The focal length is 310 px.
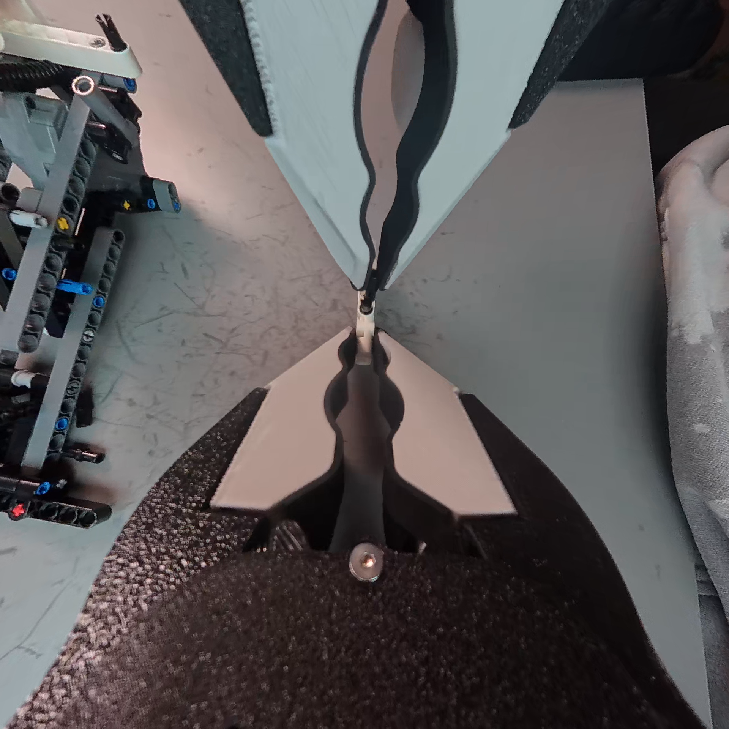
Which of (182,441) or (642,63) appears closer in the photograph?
(182,441)

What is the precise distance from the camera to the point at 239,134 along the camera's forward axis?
0.183 metres

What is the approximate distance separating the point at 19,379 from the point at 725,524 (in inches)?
11.45

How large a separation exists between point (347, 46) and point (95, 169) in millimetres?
140

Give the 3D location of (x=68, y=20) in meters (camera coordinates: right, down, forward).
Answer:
(-0.191, -0.222, 0.197)

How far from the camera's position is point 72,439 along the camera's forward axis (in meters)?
0.140

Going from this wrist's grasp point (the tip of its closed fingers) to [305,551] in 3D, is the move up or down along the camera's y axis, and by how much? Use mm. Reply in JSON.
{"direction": "down", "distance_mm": 49}

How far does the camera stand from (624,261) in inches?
6.77

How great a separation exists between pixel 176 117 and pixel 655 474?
32.4 cm

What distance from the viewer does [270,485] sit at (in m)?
0.068

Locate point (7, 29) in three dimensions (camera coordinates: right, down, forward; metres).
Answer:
(-0.132, -0.124, 0.113)

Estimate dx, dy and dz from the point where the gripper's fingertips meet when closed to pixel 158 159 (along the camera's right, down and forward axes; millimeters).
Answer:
(-119, -104, 24)

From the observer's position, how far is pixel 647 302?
0.167m

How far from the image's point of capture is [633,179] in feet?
0.606

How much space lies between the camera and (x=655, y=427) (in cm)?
15.1

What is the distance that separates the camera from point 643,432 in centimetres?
15.0

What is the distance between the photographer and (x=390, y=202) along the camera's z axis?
176mm

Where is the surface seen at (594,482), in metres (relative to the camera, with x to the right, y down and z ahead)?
(0.108, 0.056, 0.144)

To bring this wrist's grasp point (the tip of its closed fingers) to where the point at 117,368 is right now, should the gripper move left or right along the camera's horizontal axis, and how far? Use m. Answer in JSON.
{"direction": "left", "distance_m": 0.120}

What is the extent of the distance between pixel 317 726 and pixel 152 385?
0.151 m

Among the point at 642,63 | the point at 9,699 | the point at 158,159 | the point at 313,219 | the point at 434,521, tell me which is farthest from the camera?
the point at 642,63

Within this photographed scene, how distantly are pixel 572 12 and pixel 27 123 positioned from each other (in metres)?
0.178

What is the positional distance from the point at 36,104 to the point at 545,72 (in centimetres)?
17.5

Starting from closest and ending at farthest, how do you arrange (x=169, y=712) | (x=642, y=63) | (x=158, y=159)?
1. (x=169, y=712)
2. (x=158, y=159)
3. (x=642, y=63)

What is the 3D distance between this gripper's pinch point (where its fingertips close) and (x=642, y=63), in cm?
25.8

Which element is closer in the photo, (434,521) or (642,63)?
(434,521)

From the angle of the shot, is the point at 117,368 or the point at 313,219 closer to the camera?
the point at 313,219
